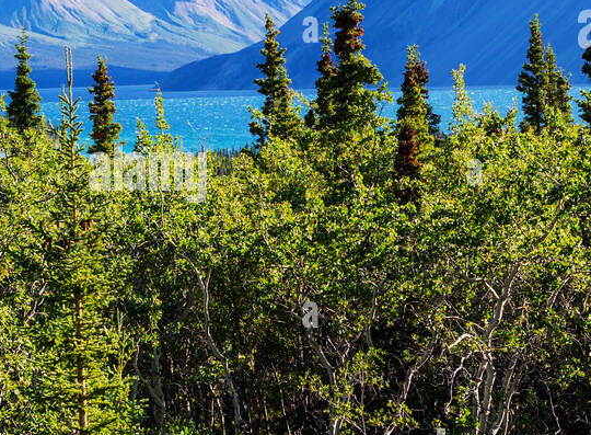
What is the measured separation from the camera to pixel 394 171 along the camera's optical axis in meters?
49.5

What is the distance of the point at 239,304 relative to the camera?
28907 mm

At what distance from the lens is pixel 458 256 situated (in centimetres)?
2545

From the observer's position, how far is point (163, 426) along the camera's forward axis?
1085 inches

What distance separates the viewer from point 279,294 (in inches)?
1025

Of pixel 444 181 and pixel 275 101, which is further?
pixel 275 101

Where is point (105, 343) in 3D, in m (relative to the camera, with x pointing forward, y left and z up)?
(21.79, 4.41, -2.94)

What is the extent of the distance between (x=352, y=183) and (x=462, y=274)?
64.1ft

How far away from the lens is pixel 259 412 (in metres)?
36.0

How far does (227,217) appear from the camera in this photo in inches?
1057

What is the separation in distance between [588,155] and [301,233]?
951 centimetres

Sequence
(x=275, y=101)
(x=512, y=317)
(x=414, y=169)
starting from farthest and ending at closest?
1. (x=275, y=101)
2. (x=414, y=169)
3. (x=512, y=317)

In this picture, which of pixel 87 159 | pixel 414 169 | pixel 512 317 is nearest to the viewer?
pixel 87 159

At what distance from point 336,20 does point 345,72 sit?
3757mm

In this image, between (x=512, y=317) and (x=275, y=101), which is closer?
(x=512, y=317)

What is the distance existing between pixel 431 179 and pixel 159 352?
438 inches

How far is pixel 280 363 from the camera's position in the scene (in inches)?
1331

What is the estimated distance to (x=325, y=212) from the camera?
86.8 feet

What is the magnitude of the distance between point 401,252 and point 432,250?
842 mm

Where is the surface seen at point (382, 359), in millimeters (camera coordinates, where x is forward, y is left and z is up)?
(29598, -2578, -4323)

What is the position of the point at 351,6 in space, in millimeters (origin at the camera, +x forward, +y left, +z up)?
(61850, -3462, 13419)

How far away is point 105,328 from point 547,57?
212 ft

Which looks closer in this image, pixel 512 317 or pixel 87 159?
pixel 87 159
